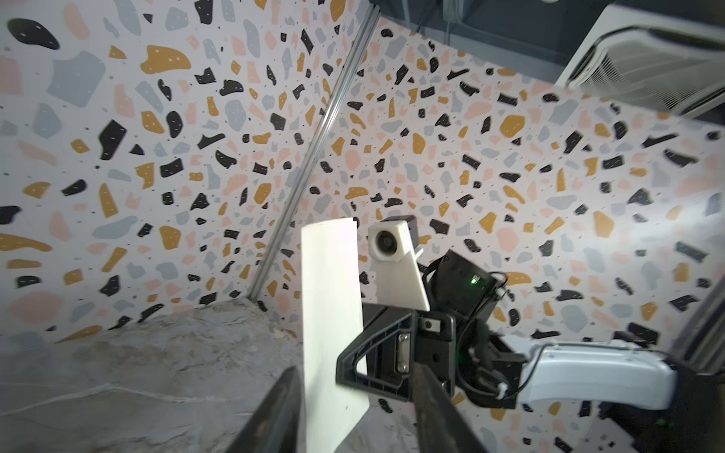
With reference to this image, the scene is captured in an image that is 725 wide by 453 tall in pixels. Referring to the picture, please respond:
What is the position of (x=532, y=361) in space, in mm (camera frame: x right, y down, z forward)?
(199, 130, 287)

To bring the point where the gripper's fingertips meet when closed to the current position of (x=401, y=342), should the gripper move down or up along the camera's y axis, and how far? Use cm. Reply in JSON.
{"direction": "down", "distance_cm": 2.7}

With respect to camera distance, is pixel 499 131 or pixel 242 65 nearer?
pixel 242 65

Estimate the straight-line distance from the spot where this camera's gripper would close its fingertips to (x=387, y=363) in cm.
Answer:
11.8

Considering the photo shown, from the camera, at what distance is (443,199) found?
2.401 feet

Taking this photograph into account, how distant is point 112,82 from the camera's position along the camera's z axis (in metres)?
0.368

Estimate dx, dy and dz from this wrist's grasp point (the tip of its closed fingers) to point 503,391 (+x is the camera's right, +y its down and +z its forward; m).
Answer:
(0.157, 0.101, 0.175)

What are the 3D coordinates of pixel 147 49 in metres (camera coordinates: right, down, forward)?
(-0.319, -0.270, 0.385)

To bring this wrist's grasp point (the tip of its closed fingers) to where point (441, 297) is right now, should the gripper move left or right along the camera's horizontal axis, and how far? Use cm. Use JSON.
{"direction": "right", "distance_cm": 9.3}

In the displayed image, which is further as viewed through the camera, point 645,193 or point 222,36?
point 645,193

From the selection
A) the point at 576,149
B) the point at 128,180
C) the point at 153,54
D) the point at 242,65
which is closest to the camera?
the point at 153,54

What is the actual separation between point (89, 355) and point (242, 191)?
410 millimetres

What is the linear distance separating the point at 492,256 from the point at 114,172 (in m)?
0.828

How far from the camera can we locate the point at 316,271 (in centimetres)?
14.0

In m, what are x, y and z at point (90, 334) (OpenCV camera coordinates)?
(-0.520, 0.174, 0.492)

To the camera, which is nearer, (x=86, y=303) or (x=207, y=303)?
(x=86, y=303)

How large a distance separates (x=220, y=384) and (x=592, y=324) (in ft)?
2.803

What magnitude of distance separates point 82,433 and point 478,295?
544mm

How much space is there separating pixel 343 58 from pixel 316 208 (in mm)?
433

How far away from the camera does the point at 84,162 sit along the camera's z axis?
0.379 metres

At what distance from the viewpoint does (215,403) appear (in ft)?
1.541

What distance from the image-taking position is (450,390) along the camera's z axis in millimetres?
200

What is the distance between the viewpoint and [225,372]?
1.777 feet

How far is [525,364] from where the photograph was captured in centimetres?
28.2

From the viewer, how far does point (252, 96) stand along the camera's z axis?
0.566 m

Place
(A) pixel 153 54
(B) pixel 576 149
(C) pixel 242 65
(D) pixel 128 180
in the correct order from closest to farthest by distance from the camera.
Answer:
1. (A) pixel 153 54
2. (D) pixel 128 180
3. (C) pixel 242 65
4. (B) pixel 576 149

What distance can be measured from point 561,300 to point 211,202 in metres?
0.884
